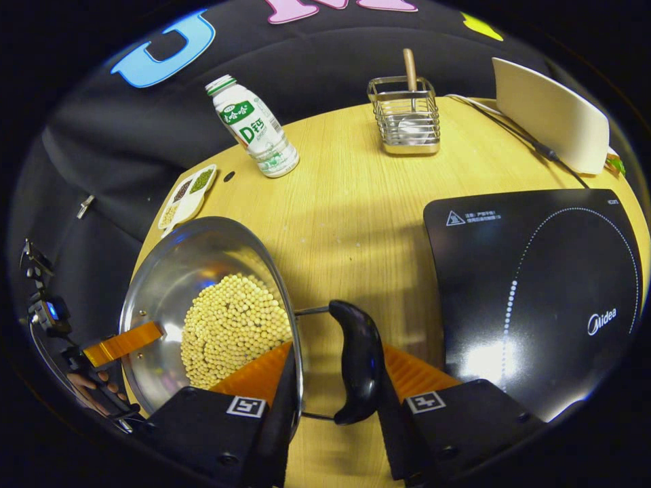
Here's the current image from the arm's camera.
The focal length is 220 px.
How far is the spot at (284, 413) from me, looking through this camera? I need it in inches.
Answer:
approx. 2.5 in
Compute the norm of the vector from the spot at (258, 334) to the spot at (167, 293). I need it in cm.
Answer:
approx. 13.8 cm
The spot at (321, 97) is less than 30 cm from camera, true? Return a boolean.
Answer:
false
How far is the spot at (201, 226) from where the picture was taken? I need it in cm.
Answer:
approx. 18.2 cm
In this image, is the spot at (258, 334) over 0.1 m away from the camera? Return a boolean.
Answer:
true
